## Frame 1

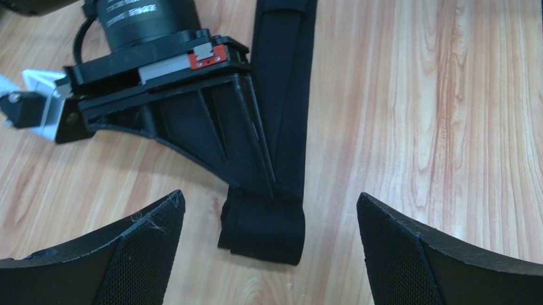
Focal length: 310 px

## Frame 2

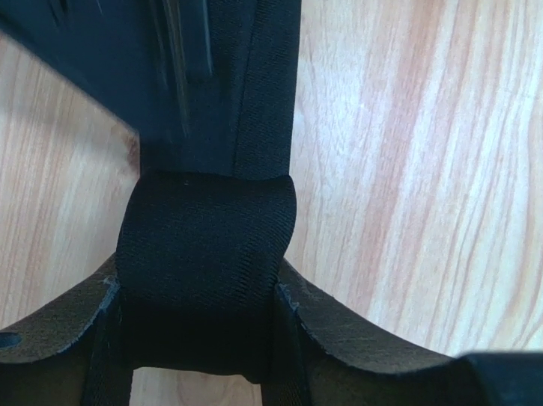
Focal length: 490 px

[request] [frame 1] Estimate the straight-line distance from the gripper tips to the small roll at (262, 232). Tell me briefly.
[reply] approx 0.038 m
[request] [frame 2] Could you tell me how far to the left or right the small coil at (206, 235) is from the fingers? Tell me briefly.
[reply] 0.002 m right, approximately.
